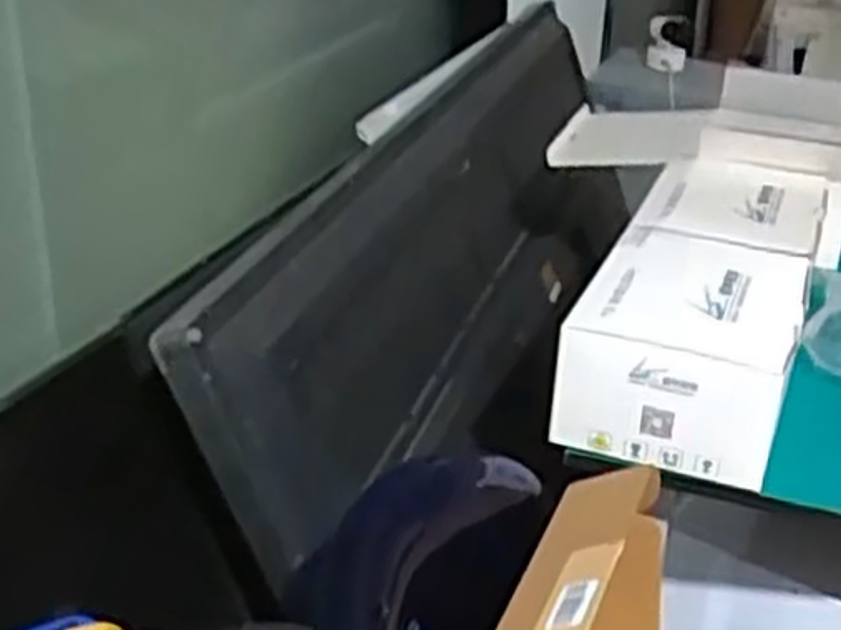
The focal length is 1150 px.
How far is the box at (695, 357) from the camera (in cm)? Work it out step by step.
Edges: (709, 239), (655, 468)
Actual size ≈ 23.4 cm
Size in the image = √((709 − 655)² + (468 − 239)²) = 235 px
Distance from the camera = focal length × actual size ÷ size in the image = 1150 × 23.4 ÷ 235 = 114.5 cm
